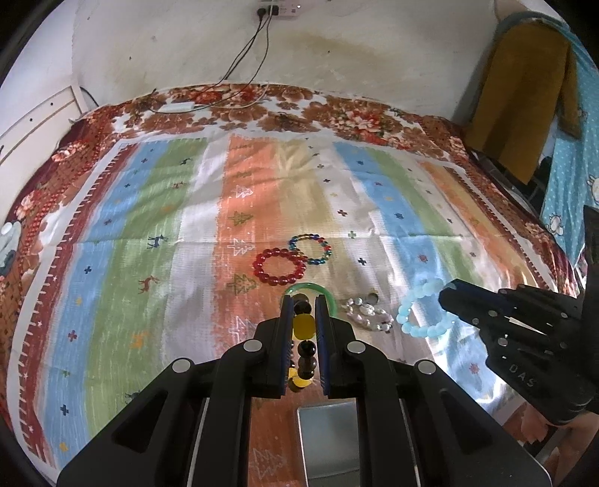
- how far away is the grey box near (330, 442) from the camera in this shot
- Around 151 millimetres.
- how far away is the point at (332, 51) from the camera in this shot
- Around 721 millimetres.
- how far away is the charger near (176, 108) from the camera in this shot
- Around 661 millimetres.
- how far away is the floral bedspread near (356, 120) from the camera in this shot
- Around 817 millimetres.
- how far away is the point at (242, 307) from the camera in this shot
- Around 287 millimetres.
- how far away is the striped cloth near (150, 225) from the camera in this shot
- Around 339 millimetres.
